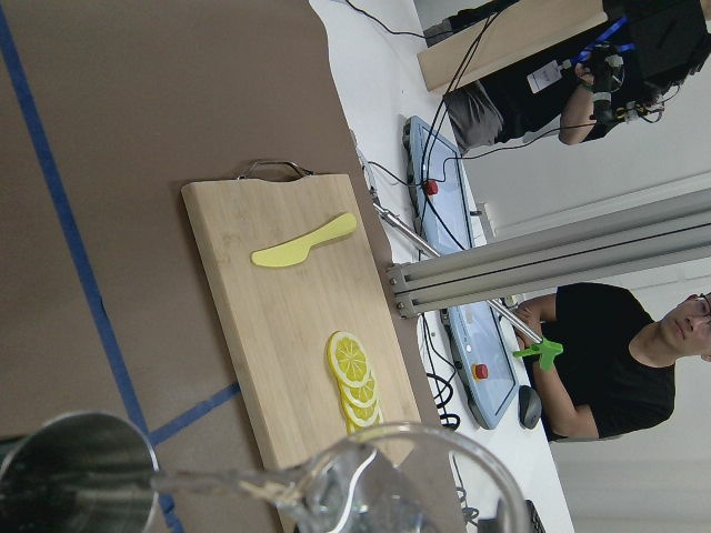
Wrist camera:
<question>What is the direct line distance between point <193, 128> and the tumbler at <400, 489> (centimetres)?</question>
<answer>36.1</answer>
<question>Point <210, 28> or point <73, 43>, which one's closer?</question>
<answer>point <73, 43></answer>
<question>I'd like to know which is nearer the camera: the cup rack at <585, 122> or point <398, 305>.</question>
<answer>Cup rack not found</answer>
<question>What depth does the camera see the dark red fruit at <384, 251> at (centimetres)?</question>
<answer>No dark red fruit in view</answer>
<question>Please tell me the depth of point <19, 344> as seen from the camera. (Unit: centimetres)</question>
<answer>30.2</answer>
